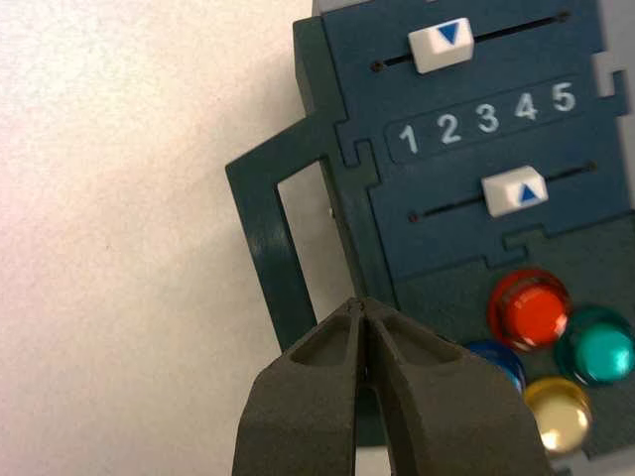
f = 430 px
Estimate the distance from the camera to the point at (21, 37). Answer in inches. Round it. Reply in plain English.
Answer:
It's about 10 inches away.
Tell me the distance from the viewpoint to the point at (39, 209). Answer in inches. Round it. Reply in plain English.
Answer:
Roughly 10 inches from the viewpoint.
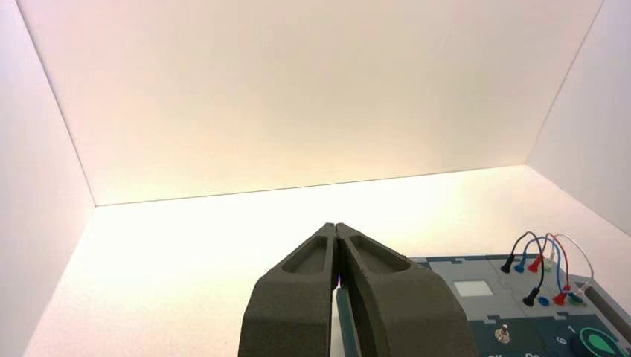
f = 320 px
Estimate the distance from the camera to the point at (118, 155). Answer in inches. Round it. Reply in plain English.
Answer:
It's about 26 inches away.
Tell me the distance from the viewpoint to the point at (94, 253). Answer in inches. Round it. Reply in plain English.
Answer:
Roughly 23 inches from the viewpoint.
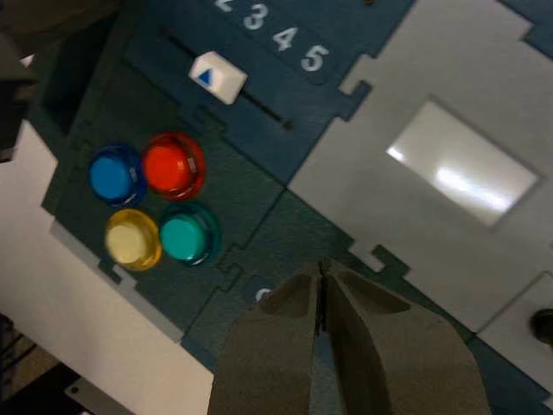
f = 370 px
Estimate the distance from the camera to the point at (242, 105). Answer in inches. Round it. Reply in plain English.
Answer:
It's about 6 inches away.
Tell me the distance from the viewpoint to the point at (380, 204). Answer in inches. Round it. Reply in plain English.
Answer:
Roughly 6 inches from the viewpoint.
